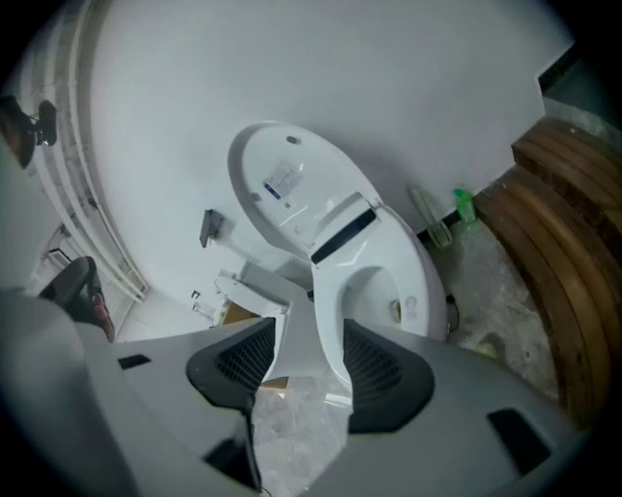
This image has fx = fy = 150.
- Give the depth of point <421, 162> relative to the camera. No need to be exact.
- 19 in
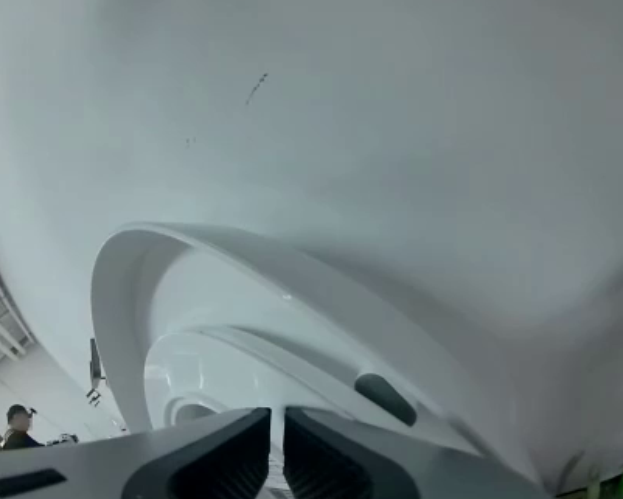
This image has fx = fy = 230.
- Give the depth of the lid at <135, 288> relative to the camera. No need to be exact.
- 7 in
